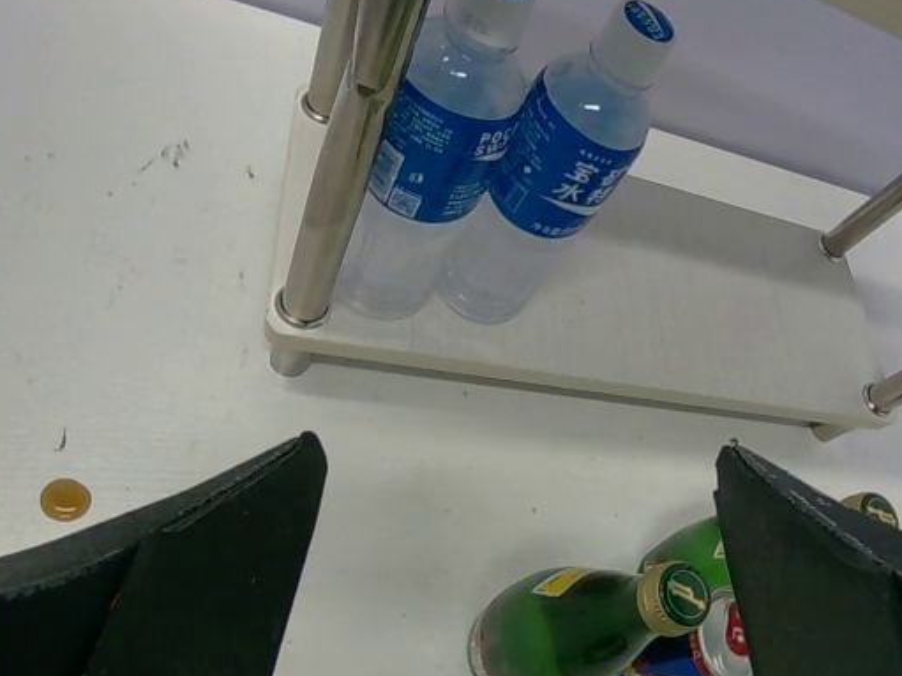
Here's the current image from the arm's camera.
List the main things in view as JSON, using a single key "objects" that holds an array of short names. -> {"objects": ["plastic bottles with blue labels", "green bottles", "drink can", "white shelf", "metal posts", "white surface", "amber round spot", "black gripper fingers"]}
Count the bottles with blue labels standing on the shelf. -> Two bottles
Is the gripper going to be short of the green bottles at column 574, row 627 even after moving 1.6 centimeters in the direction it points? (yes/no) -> yes
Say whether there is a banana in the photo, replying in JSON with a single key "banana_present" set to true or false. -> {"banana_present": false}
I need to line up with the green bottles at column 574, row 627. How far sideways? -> 1.9 centimeters to the right
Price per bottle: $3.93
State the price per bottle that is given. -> The price given is $3.93 per bottle.
